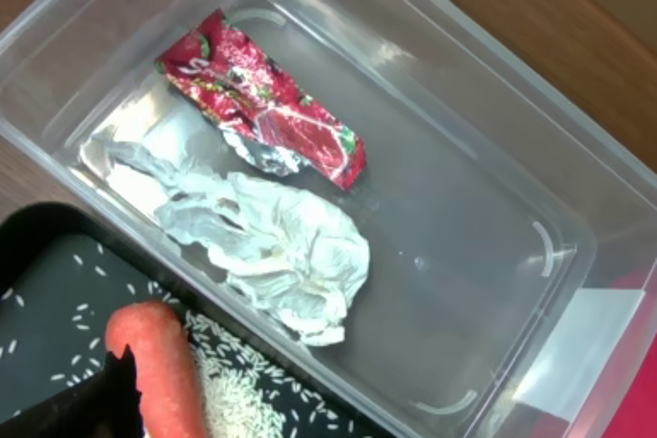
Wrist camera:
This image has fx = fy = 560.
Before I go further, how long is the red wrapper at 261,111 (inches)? 5.4 in
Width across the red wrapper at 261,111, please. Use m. 0.048 m
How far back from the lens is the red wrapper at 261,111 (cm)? 34.3 cm
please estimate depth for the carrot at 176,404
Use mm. 282 mm
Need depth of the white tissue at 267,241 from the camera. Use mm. 310 mm
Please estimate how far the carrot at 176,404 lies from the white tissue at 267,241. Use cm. 9.5 cm
